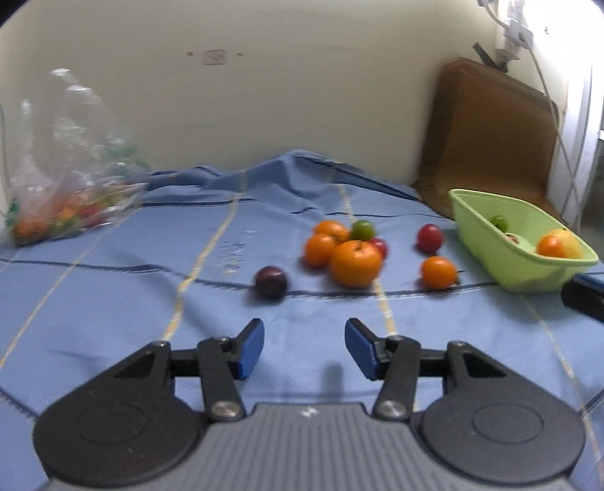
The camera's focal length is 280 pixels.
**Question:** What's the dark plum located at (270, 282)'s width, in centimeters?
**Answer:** Maybe 2.6 cm.

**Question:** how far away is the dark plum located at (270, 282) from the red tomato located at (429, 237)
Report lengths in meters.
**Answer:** Looks like 0.172 m.

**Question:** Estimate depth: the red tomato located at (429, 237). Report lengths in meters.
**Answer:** The camera is 0.272 m from the red tomato located at (429, 237).

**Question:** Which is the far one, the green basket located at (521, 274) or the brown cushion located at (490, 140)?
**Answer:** The brown cushion is more distant.

